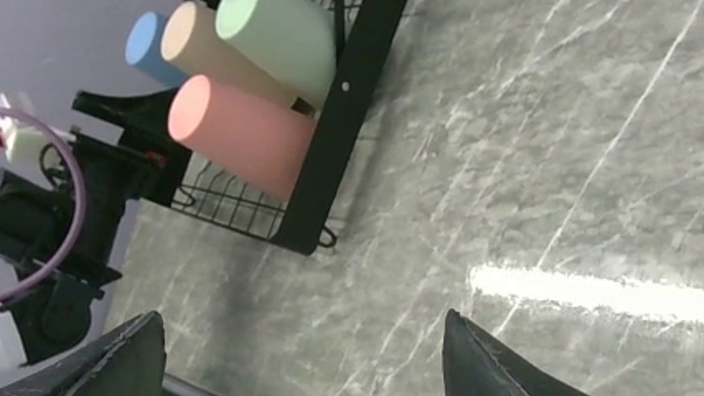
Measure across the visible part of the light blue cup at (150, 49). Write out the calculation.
True size ≈ 7.1 cm
Edges: (139, 19), (163, 84)
Apparent size = √((163 - 139)² + (84 - 19)²) = 69 px
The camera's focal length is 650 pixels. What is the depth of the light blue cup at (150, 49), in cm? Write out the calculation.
Depth = focal length · true size / apparent size = 650 · 7.1 / 69 = 66.9 cm
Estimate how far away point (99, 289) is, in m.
0.580
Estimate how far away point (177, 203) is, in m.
0.802
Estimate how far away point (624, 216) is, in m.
0.417
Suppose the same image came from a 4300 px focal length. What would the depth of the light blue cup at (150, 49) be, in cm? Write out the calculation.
Depth = focal length · true size / apparent size = 4300 · 7.1 / 69 = 442.5 cm
